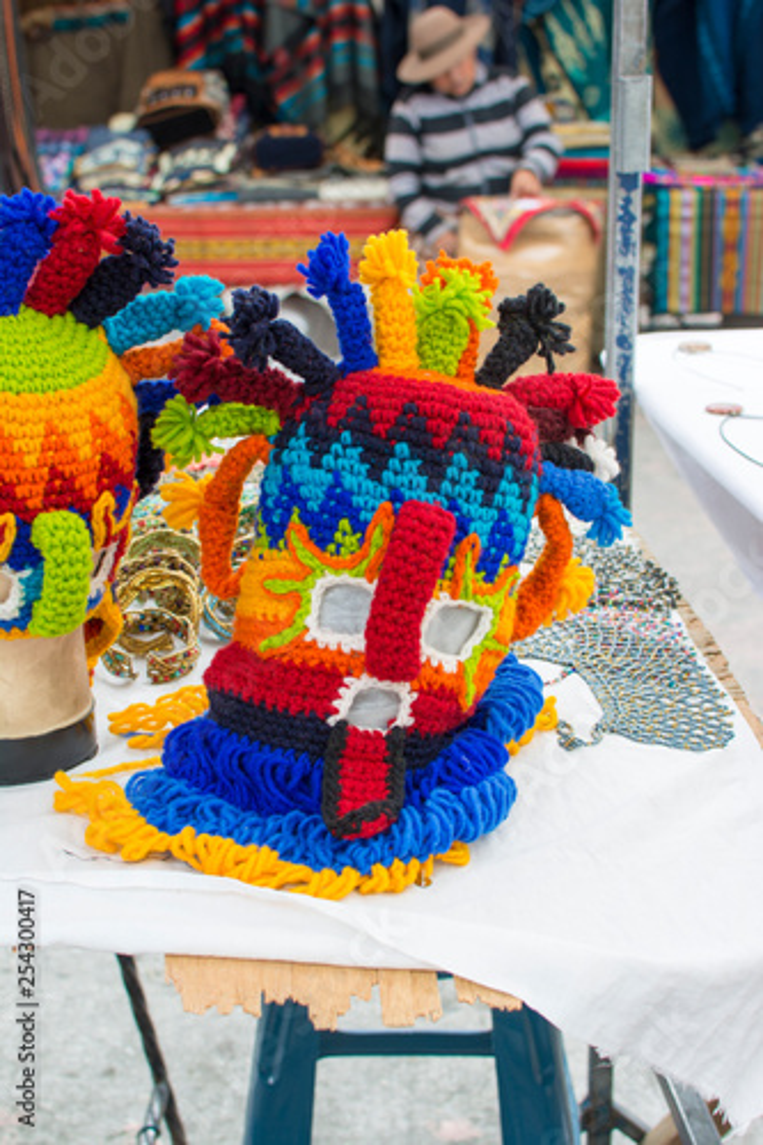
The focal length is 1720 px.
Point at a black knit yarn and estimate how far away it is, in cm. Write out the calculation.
Position in the image: (273, 340)
Opposite edges: (234, 308), (333, 381)
Span in the image = sqrt((333 - 234)**2 + (381 - 308)**2) = 123 px
Real span ~ 6.6 cm
Distance = focal length * real span / span in the image = 1720 * 6.6 / 123 = 92.3 cm
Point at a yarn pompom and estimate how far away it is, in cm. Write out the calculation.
Position in the image: (342, 301)
Opposite edges: (321, 237), (365, 367)
Span in the image = sqrt((365 - 321)**2 + (367 - 237)**2) = 137 px
Real span ~ 7.6 cm
Distance = focal length * real span / span in the image = 1720 * 7.6 / 137 = 95.4 cm
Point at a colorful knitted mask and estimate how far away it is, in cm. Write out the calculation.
Position in the image: (367, 580)
Opposite edges: (294, 887), (445, 259)
Span in the image = sqrt((445 - 294)**2 + (887 - 259)**2) = 646 px
Real span ~ 36.3 cm
Distance = focal length * real span / span in the image = 1720 * 36.3 / 646 = 96.7 cm
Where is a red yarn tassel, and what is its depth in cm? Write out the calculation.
Position in the image: (74, 250)
Opposite edges: (42, 312), (104, 198)
Span in the image = sqrt((104 - 42)**2 + (312 - 198)**2) = 130 px
Real span ~ 7.2 cm
Distance = focal length * real span / span in the image = 1720 * 7.2 / 130 = 95.3 cm
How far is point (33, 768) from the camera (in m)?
1.040
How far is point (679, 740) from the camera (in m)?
1.077
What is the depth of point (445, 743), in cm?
100.8
